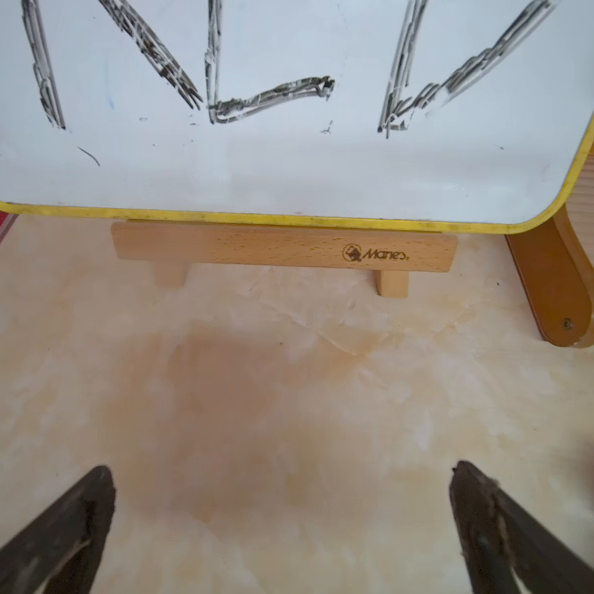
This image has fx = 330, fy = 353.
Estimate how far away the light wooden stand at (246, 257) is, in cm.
18.8
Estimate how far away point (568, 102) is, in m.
0.166
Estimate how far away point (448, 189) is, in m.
0.188
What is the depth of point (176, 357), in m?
0.210
